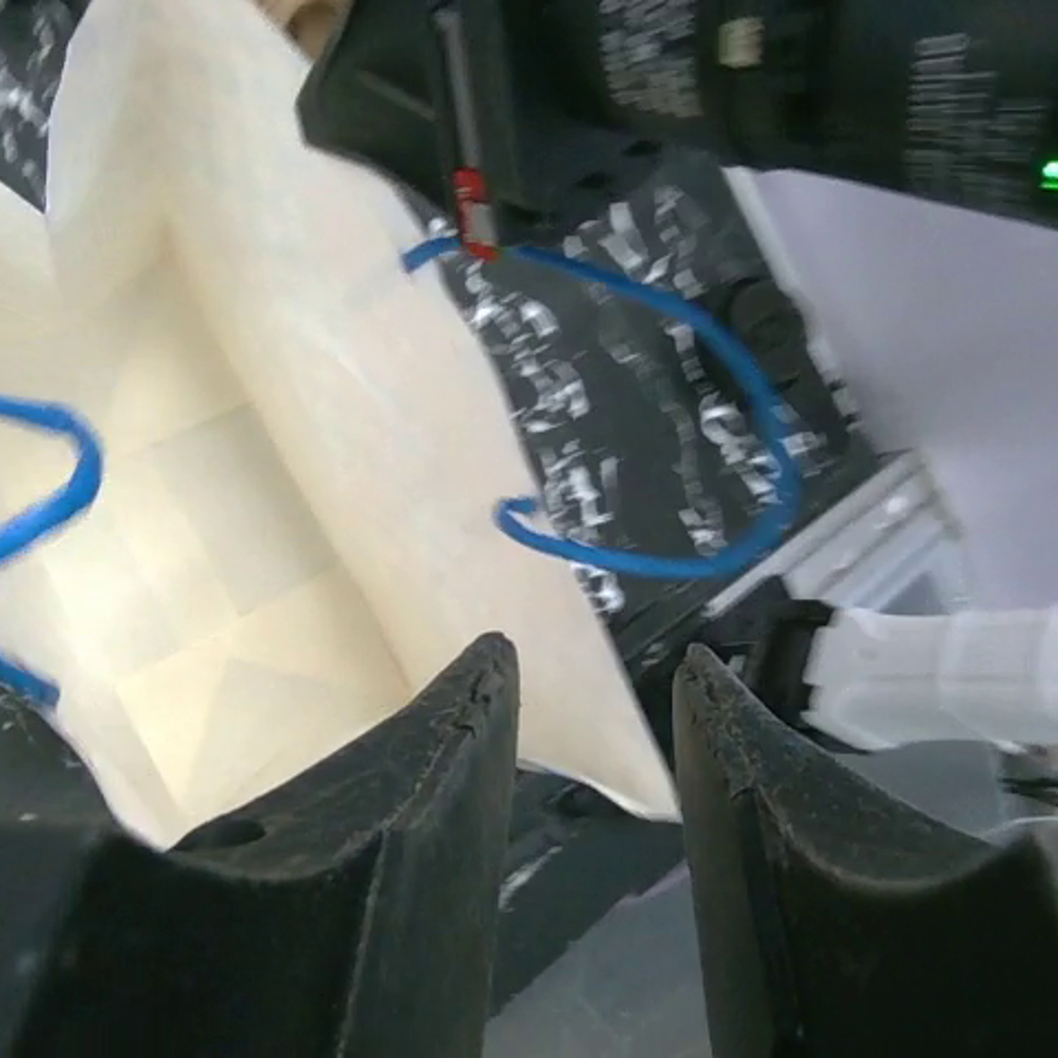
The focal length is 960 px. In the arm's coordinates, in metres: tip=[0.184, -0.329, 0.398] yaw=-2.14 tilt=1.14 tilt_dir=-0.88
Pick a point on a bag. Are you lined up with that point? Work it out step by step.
Bag: pixel (283, 567)
Spot straight below the gripper: (165, 681)
Gap right in the image ≈ 0.053 m
Gap up in the image ≈ 0.060 m
Image right, in the arm's axes = (cos(yaw), sin(yaw)) = (cos(-2.14), sin(-2.14)) = (-0.539, -0.842)
Image up, in the arm's axes = (-sin(yaw), cos(yaw)) = (0.842, -0.539)
Move = gap right × image right + gap up × image up = 0.053 × (-0.539, -0.842) + 0.060 × (0.842, -0.539) = (0.022, -0.077) m
Target = tip + move = (0.184, -0.329) + (0.022, -0.077) = (0.206, -0.406) m
Distance to move = √(0.022² + (-0.077)²) = 0.080 m
Lined up (within 0.02 m)? 0.080 ≥ 0.02, so no
